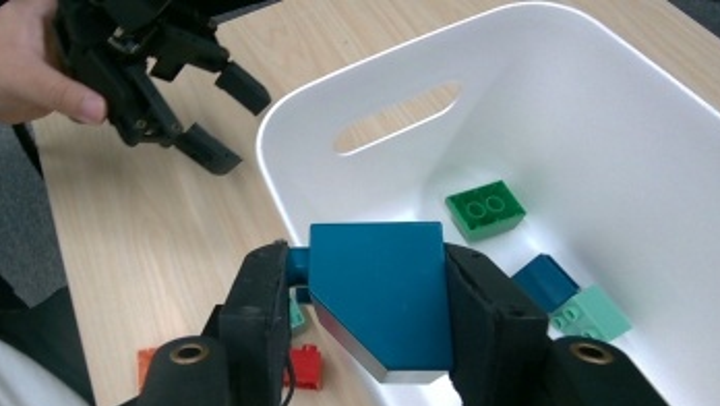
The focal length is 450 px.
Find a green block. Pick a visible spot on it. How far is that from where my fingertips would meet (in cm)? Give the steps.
Where the fingertips would meet: at (357, 274), depth ≈ 11.2 cm
Green block: at (489, 212), depth ≈ 31.2 cm
Ahead = object depth − fingertip depth = 31.2 − 11.2 = 20.0 cm
Right of the fingertips ≈ 10.7 cm
Down from the fingertips ≈ -3.1 cm
Straight-line distance = √(ahead² + right² + down²) = √(20.0² + 10.7² + (-3.1)²) = 22.9 cm
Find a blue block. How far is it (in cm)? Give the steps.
Position in the image: (543, 280)
Edges: (528, 265), (565, 301)
Apparent size = √((565 − 528)² + (301 − 265)²) = 52 px
Physical size ≈ 3.1 cm
Depth = focal length × physical size / apparent size = 450 × 3.1 / 52 = 26.8 cm
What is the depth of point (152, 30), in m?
0.29
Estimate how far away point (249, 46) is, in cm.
44.1
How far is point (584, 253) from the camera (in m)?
0.29
